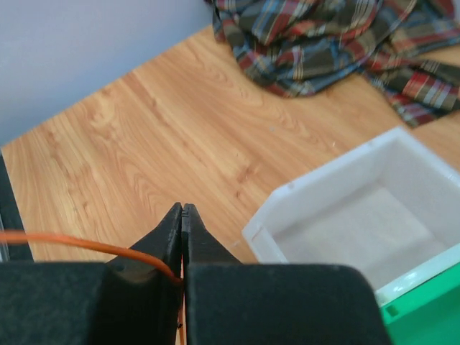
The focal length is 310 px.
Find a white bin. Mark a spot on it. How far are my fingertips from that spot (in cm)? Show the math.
Where the fingertips would meet: pixel (184, 211), depth ≈ 14.9 cm
White bin: pixel (382, 213), depth ≈ 33.1 cm
Ahead = object depth − fingertip depth = 33.1 − 14.9 = 18.2 cm
Right of the fingertips ≈ 20.6 cm
Down from the fingertips ≈ 2.7 cm
Straight-line distance = √(ahead² + right² + down²) = √(18.2² + 20.6² + 2.7²) = 27.6 cm
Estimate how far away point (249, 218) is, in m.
0.363
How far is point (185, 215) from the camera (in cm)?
12.4
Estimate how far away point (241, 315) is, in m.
0.031
